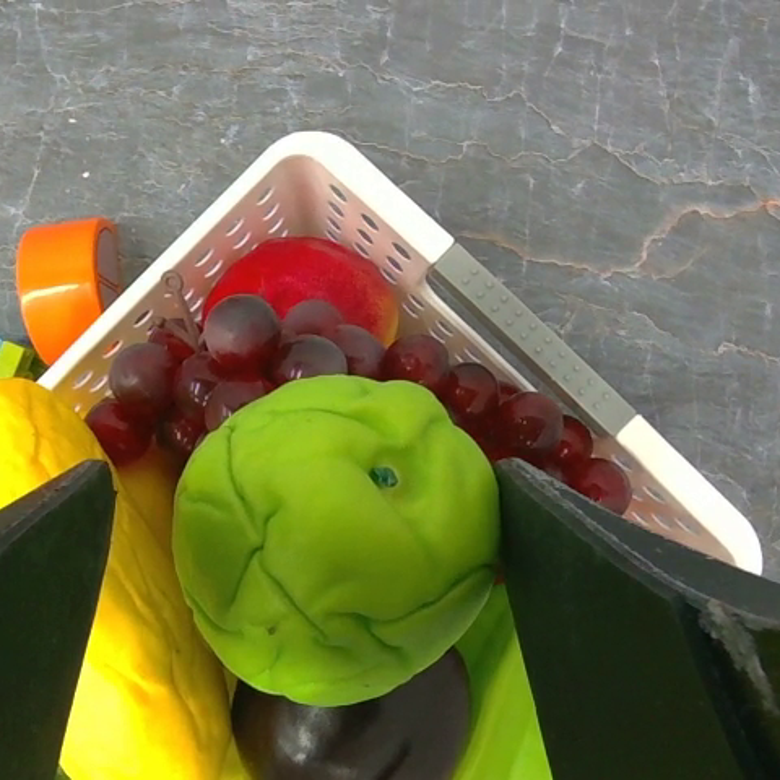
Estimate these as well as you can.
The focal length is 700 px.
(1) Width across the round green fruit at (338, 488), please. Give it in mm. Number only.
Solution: 64
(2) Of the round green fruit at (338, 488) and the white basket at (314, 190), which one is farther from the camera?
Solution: white basket
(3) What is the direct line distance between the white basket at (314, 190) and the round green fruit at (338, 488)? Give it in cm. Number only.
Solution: 15.4
